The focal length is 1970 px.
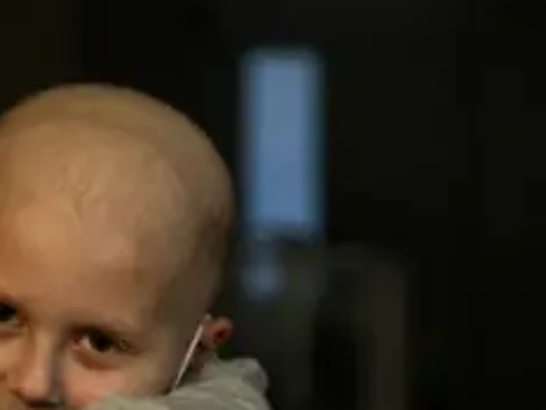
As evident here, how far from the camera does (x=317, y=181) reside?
3305 mm

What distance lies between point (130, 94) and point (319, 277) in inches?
87.6

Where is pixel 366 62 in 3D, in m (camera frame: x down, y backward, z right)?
(-0.24, -3.29, 0.15)

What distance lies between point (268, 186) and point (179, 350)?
2.38 metres

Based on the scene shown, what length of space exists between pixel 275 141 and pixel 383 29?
26 cm

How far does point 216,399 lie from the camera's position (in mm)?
850

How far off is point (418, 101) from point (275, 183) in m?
0.27

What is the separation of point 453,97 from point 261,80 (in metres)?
0.32

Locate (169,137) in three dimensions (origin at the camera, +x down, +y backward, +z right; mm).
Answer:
(-33, -948, -50)

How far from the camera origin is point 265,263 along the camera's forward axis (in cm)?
319

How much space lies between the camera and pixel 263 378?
3.17ft

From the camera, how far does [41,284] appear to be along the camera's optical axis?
2.94 feet

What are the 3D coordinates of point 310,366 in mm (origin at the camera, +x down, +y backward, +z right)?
(256, -3114, 59)

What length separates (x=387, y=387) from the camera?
3152 mm

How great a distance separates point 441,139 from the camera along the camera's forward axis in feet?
10.7

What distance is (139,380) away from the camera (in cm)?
93

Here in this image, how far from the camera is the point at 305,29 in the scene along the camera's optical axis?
3.31 metres

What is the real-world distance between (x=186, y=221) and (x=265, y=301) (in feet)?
7.31
